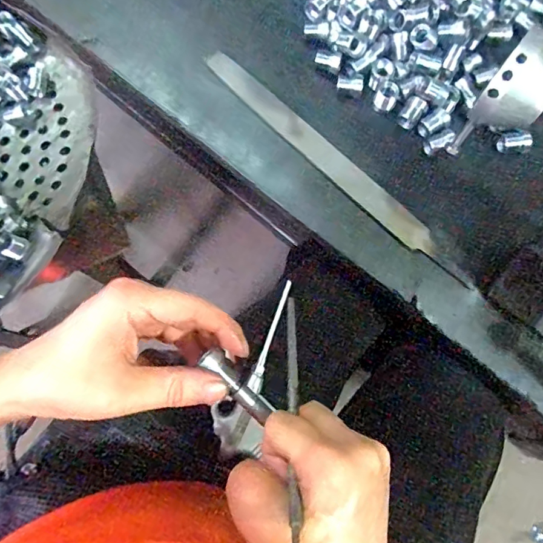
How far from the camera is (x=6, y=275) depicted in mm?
416

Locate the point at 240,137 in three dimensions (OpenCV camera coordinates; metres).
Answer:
(-0.027, -0.120, 0.414)

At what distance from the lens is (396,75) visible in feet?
1.346

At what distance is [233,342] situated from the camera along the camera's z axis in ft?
0.887

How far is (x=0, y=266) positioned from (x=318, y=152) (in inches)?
11.51

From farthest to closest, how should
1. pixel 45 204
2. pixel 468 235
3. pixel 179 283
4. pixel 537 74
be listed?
1. pixel 179 283
2. pixel 45 204
3. pixel 468 235
4. pixel 537 74

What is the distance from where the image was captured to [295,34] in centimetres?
42.4

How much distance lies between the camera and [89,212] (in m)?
0.519

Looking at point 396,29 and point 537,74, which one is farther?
point 396,29

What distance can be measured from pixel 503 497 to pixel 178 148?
0.958 m

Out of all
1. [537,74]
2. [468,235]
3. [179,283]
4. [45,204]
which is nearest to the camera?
[537,74]

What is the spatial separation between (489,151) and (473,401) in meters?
0.220

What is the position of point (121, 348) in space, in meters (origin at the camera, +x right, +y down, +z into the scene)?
(-0.076, 0.039, 0.244)

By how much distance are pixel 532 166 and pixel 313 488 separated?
12.80 inches

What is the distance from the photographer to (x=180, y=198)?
0.973 metres

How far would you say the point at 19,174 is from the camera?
0.460m

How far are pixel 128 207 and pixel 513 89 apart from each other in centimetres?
83.1

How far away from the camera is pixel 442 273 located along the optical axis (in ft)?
1.262

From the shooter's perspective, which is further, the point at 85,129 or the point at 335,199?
the point at 85,129

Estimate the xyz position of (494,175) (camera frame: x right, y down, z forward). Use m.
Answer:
(0.190, -0.082, 0.392)

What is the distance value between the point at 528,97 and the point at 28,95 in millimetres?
462

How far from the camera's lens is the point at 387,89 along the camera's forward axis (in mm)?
411

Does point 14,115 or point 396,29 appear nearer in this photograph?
point 396,29
